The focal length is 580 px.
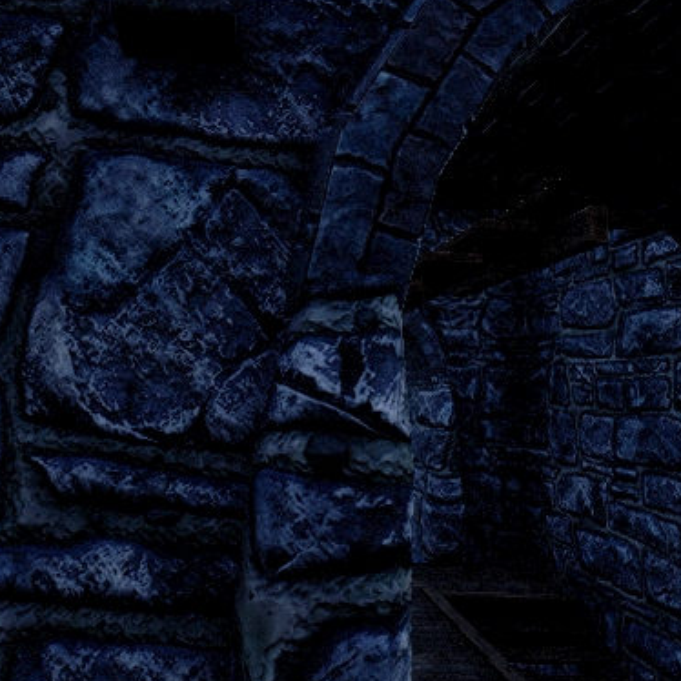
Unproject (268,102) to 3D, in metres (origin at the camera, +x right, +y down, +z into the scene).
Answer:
(-0.21, -0.67, 1.60)

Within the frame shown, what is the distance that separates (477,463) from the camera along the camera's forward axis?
10042 millimetres

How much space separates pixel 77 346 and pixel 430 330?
8755mm

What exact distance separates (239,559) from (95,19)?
1.54 m

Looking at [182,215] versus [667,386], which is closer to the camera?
[182,215]

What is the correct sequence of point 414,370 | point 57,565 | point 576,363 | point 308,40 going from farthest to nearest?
point 414,370
point 576,363
point 308,40
point 57,565

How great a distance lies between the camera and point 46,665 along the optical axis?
1.39 metres

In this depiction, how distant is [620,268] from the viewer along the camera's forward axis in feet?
26.3

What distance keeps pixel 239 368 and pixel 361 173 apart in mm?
612

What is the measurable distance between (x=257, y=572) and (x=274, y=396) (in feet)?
1.36

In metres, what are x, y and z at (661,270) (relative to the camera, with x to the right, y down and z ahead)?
(3.59, -0.83, 7.31)

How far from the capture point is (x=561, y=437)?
922cm

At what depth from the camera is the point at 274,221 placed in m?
1.58

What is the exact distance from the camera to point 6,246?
1436 millimetres

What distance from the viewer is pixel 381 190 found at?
1.57 meters

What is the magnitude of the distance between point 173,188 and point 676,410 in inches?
273

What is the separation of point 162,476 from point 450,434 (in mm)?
8587

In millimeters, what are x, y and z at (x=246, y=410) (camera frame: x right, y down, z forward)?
(-257, 183, 1530)

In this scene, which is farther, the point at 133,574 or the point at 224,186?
the point at 224,186

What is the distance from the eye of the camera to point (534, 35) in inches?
66.9

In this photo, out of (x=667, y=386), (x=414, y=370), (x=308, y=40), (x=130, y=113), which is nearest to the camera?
(x=130, y=113)

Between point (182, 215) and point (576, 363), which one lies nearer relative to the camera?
point (182, 215)

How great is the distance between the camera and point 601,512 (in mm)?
8287
